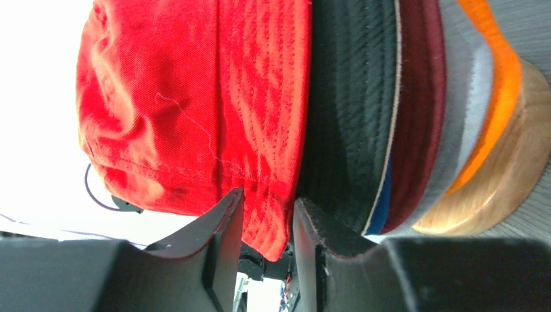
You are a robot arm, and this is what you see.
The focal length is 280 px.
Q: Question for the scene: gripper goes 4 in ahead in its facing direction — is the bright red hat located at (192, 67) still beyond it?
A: nope
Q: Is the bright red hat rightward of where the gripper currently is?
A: nope
